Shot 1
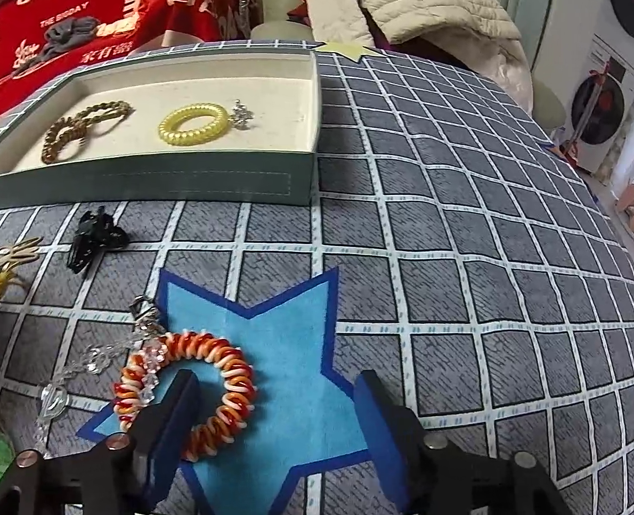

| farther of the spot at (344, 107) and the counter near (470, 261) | the spot at (344, 107) |
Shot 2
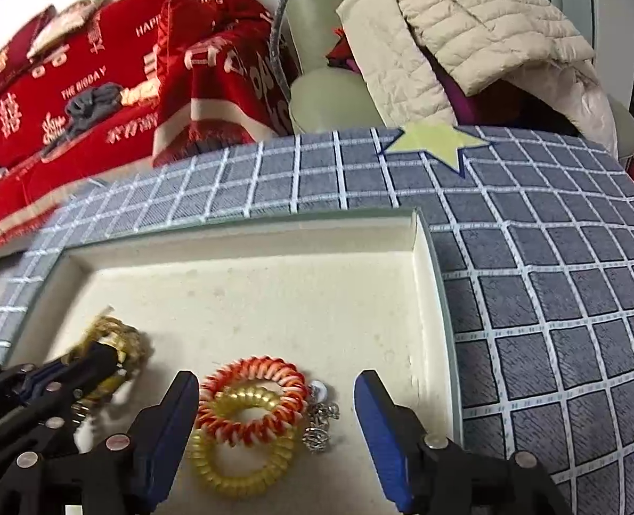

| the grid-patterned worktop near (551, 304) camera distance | 16.7 cm |
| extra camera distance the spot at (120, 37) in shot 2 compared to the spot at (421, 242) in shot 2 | 86.3 cm |
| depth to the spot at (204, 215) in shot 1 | 17.4 cm |
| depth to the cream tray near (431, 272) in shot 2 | 16.1 cm |
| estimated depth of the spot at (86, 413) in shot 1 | 10.0 cm |
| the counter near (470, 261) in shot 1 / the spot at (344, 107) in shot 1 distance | 18.2 cm |
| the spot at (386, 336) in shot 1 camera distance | 14.0 cm |
